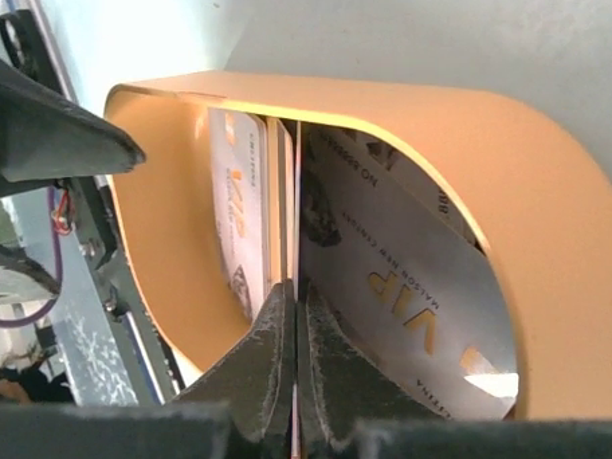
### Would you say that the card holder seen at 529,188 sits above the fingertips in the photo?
yes

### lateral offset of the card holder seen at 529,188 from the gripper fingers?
3.8 centimetres right

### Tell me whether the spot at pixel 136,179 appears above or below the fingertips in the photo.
above

